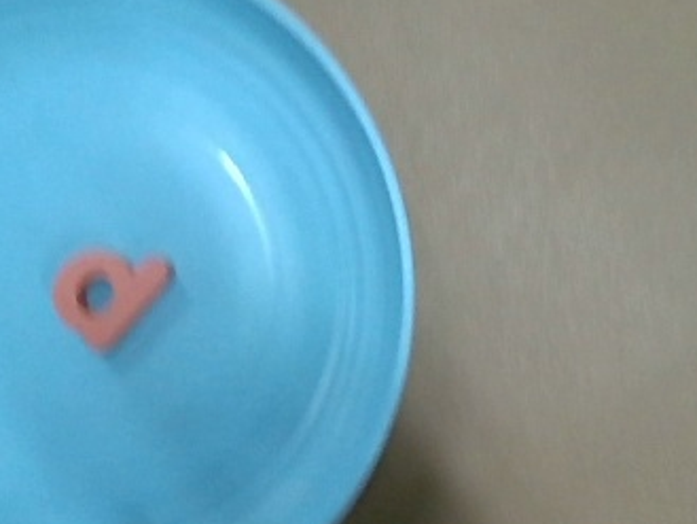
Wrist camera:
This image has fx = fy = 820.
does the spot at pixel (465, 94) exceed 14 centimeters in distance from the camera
yep
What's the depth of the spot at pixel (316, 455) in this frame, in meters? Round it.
roughly 0.22 meters
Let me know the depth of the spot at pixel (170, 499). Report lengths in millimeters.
roughly 235 millimeters
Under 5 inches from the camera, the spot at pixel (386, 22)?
nope
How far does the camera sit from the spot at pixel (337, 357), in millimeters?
roughly 229 millimeters
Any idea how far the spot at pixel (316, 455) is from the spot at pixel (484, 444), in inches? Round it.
roughly 2 inches
